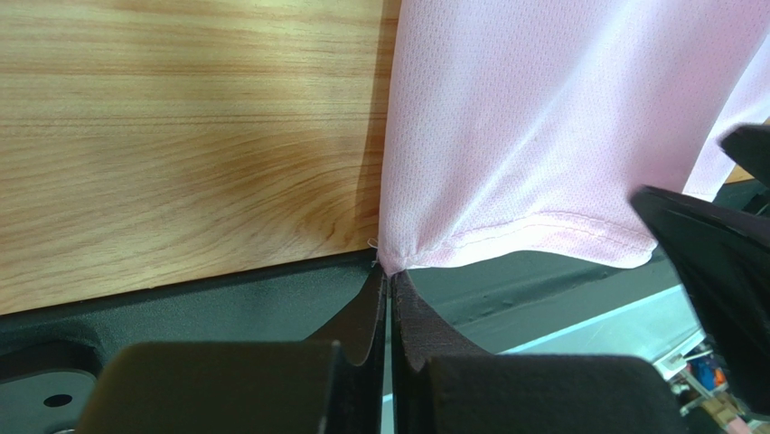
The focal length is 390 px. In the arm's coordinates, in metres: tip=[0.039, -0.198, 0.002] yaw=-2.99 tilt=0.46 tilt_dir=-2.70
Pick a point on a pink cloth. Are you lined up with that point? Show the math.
Pink cloth: at (562, 99)
Going straight down, the gripper lands at: (384, 262)
Offset right in the picture: about 0.064 m
Offset up in the picture: about 0.057 m
Picture right, in the arm's axes = (cos(yaw), sin(yaw)) = (cos(-2.99), sin(-2.99)) = (-0.989, -0.151)
Picture up, in the arm's axes = (-sin(yaw), cos(yaw)) = (0.151, -0.989)
Move = offset right * picture right + offset up * picture up = 0.064 * (-0.989, -0.151) + 0.057 * (0.151, -0.989) = (-0.055, -0.066) m
New position = tip + move = (0.039, -0.198) + (-0.055, -0.066) = (-0.016, -0.264) m
Distance to move = sqrt((-0.055)^2 + (-0.066)^2) = 0.086 m
Lined up (within 0.02 m)? 0.086 >= 0.02, so no
